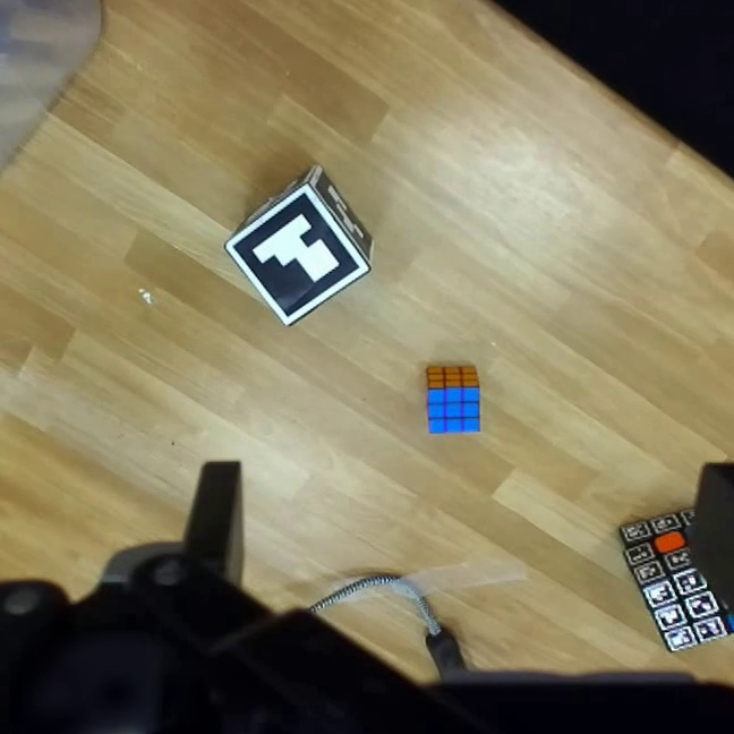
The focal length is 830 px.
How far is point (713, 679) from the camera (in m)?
0.578
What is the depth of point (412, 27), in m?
0.430
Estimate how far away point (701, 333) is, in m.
0.479
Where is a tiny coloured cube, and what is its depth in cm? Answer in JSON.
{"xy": [453, 400], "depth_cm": 48.1}
